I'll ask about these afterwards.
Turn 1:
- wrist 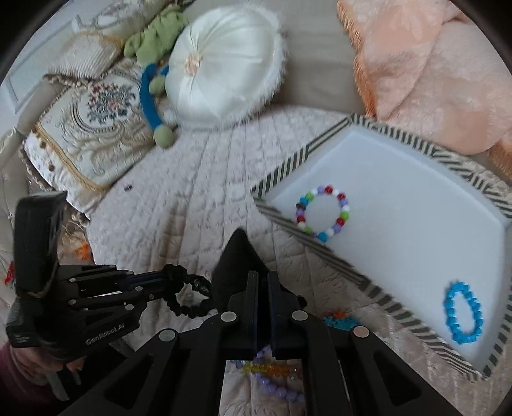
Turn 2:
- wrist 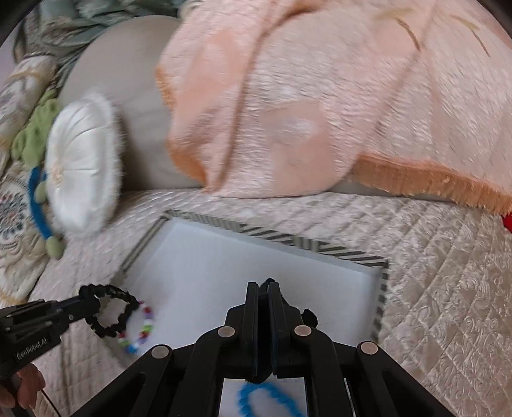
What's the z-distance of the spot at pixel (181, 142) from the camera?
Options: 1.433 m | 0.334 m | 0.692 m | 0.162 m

0.334 m

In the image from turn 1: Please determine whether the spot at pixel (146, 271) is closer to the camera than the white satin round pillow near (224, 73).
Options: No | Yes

Yes

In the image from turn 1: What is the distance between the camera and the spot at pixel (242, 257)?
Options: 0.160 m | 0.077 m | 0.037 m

0.160 m

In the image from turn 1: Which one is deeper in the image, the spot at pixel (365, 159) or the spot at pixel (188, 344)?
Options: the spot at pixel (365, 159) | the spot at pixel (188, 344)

the spot at pixel (365, 159)

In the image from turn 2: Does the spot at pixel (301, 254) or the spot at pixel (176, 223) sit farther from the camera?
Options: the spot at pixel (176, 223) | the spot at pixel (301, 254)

the spot at pixel (176, 223)

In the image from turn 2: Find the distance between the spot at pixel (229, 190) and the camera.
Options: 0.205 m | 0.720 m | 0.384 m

0.384 m

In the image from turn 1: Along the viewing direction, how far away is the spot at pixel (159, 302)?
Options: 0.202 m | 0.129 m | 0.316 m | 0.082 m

0.202 m

